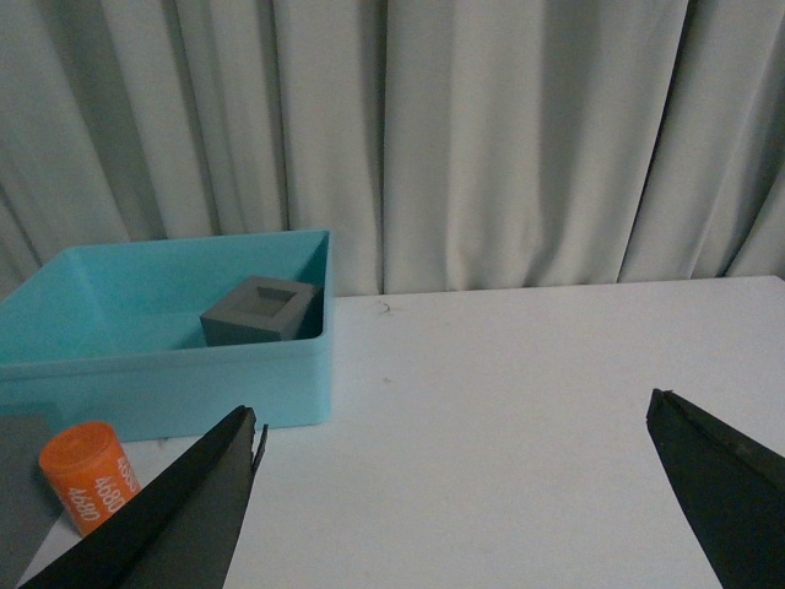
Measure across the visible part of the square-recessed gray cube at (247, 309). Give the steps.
True size: about 10.7 cm
Endpoints: (202, 313), (313, 305)
Size in the image = sqrt((313 - 202)^2 + (313 - 305)^2) = 111 px
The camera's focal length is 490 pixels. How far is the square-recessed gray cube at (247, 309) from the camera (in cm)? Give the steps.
Depth = focal length * true size / size in the image = 490 * 10.7 / 111 = 47.2 cm
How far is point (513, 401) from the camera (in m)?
0.48
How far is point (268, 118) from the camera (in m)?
0.53
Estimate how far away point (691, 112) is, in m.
0.53
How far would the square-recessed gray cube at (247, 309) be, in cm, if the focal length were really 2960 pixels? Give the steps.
Depth = focal length * true size / size in the image = 2960 * 10.7 / 111 = 285.3 cm
